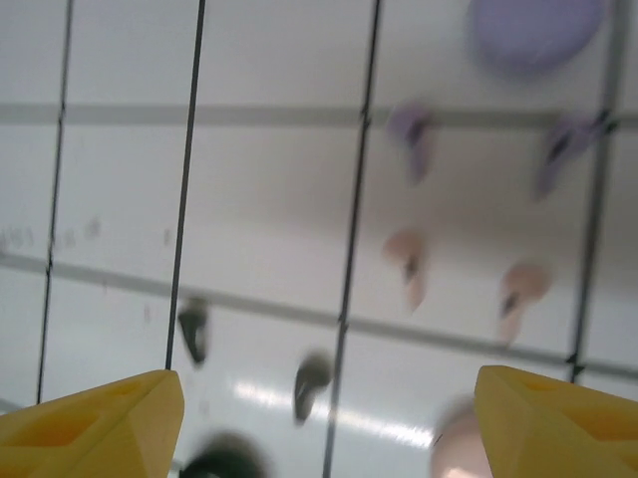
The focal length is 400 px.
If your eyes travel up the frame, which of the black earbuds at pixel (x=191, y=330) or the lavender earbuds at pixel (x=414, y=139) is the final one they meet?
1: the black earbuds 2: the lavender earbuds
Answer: 2
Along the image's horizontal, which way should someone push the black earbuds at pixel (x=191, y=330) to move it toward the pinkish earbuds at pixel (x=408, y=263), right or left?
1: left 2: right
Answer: 2
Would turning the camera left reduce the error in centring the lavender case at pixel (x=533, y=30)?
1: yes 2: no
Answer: 2
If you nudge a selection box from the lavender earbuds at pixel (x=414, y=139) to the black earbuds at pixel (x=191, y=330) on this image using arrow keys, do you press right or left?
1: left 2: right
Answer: 1
